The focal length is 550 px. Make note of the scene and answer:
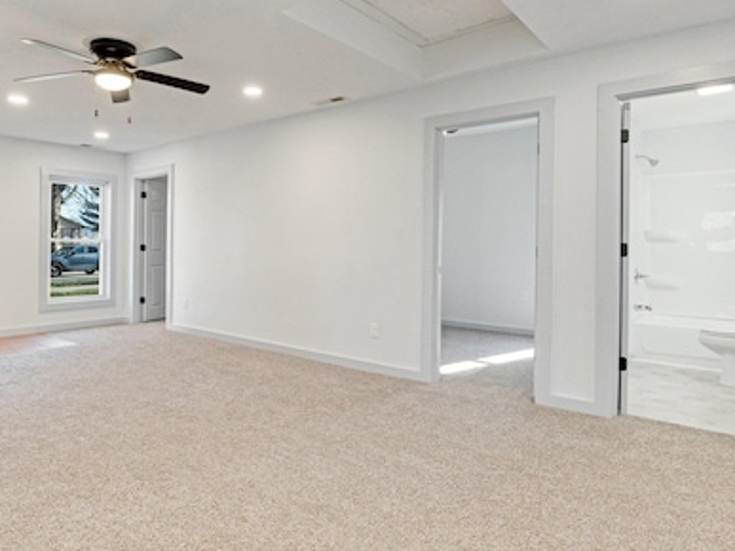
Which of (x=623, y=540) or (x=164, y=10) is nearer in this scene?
(x=623, y=540)

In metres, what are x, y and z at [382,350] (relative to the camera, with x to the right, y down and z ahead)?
(0.10, 0.66, 5.00)

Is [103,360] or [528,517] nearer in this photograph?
[528,517]

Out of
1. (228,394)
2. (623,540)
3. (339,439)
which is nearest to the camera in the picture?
(623,540)

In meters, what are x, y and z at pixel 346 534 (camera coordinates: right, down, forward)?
(-0.10, 1.01, 2.20)

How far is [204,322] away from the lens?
6567mm

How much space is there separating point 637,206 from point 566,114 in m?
3.13

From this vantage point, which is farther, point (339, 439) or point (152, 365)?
point (152, 365)

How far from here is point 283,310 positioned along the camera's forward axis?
5772 millimetres

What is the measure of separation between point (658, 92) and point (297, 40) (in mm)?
2336

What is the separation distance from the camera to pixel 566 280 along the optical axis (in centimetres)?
406

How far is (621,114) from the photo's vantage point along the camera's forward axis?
390 cm

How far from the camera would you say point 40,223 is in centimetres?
645

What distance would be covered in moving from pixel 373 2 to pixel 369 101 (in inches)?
57.5

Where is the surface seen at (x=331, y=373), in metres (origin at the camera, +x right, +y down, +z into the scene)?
(-0.35, 0.87, 4.95)

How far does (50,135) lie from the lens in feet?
20.0

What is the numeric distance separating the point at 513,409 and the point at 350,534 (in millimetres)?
2125

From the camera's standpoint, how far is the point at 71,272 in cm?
824

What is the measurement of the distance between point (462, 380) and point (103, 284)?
5.34 metres

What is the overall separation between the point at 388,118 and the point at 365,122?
0.26 metres

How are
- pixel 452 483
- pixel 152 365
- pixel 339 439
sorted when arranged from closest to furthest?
pixel 452 483, pixel 339 439, pixel 152 365

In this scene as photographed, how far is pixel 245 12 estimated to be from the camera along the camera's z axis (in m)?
3.05

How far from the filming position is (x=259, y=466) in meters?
2.81
